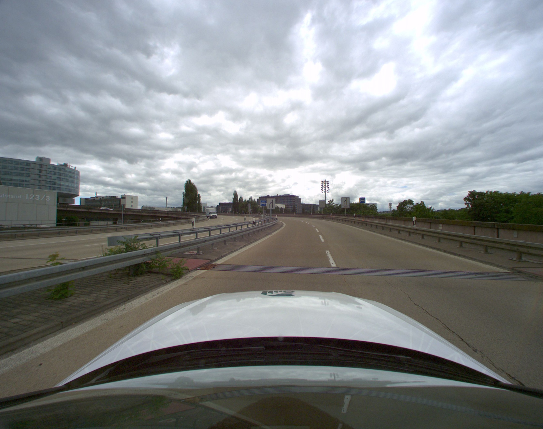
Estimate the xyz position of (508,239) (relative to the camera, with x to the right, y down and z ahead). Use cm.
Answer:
(719, 81, 627)

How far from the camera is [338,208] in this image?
6321 centimetres

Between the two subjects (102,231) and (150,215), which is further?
(150,215)

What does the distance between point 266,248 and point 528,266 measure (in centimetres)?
840

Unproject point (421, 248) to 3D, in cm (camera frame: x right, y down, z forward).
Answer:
(657, 154, 912)

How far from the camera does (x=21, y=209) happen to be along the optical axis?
52130 mm

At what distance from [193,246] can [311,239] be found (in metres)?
7.64

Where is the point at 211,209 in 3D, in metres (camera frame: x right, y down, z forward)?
(-19.63, -1.10, 62.84)

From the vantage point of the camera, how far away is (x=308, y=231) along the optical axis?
61.2 feet

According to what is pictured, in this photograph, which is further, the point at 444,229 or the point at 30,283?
the point at 444,229

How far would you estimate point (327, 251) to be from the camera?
8661 millimetres

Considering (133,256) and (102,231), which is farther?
(102,231)

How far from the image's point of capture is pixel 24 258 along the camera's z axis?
23.9 feet

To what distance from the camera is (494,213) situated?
55987mm

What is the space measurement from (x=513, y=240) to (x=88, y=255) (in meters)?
14.6

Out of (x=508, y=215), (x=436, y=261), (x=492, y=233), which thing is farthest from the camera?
(x=508, y=215)

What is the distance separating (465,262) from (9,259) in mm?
15572

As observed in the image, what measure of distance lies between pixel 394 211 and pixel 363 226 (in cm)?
5536

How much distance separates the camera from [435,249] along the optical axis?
8.66 m

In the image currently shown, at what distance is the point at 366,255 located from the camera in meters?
7.66

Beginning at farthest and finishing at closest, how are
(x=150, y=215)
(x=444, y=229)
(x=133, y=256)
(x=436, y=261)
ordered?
(x=150, y=215)
(x=444, y=229)
(x=436, y=261)
(x=133, y=256)

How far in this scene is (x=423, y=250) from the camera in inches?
334

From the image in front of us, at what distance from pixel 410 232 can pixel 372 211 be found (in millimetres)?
54973
